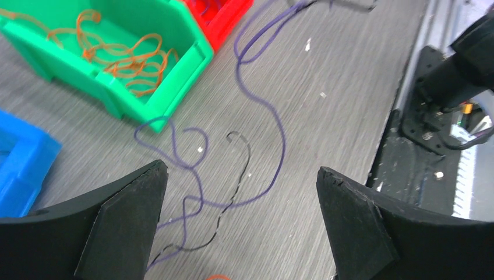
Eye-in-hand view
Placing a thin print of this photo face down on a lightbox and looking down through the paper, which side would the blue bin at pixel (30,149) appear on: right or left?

Right.

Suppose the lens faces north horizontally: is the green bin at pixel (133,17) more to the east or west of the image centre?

West.

